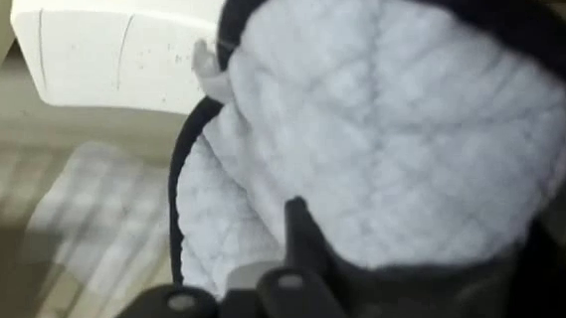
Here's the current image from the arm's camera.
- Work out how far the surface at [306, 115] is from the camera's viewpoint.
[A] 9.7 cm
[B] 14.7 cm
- B
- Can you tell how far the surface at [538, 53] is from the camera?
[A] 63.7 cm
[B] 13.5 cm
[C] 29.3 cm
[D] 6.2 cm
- B
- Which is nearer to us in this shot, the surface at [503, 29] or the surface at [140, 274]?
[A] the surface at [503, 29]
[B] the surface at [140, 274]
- A
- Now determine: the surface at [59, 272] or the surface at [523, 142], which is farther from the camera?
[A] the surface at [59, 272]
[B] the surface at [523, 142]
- A
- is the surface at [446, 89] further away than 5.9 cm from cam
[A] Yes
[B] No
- A
